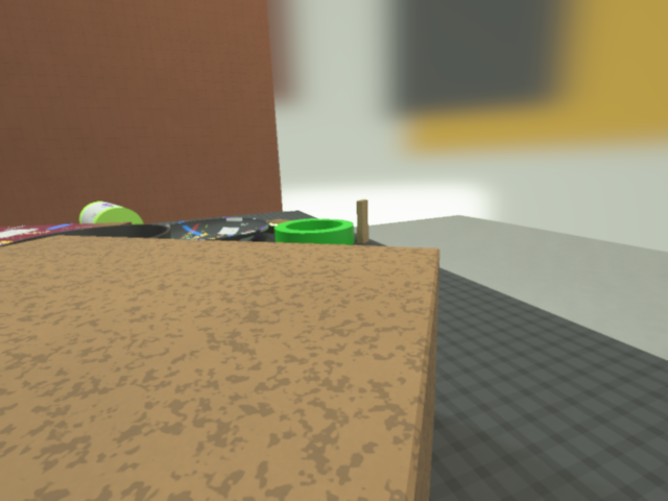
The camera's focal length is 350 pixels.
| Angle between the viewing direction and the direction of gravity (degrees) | 76 deg |
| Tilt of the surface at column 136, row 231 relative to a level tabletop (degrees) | 83 deg |
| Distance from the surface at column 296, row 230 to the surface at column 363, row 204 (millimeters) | 108 mm |
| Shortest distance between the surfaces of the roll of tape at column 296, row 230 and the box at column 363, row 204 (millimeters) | 4 mm |
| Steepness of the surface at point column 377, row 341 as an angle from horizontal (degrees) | 0 deg |
